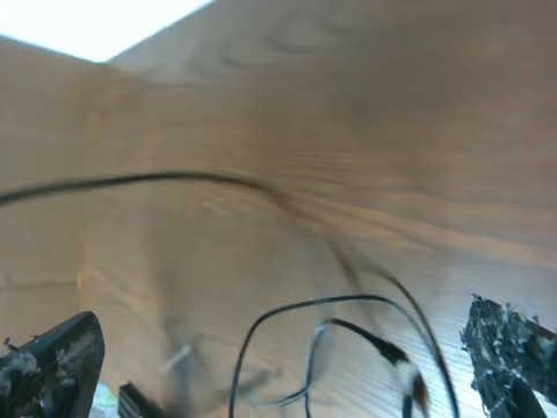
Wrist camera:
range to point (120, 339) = 82.8 cm
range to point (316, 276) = 43.2 cm
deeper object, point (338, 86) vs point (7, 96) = point (7, 96)
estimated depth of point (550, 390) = 6.9 cm
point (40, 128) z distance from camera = 94.2 cm
